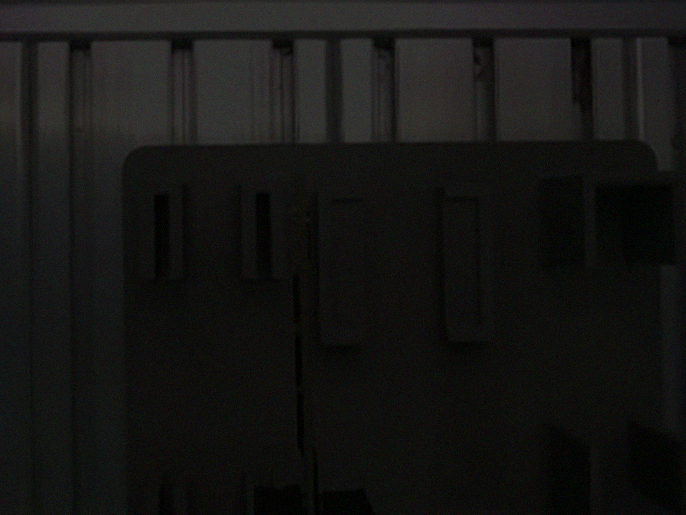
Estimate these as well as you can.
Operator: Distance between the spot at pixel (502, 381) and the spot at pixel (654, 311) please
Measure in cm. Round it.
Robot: 7 cm
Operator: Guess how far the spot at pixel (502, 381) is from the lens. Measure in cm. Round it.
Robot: 34 cm
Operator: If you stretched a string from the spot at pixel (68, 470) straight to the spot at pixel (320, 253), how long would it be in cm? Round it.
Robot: 13 cm
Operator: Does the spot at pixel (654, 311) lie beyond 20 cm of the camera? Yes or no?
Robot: yes
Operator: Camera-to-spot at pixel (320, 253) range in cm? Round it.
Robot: 32 cm
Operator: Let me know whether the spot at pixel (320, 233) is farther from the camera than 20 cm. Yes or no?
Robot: yes
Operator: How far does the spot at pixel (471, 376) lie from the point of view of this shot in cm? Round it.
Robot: 34 cm
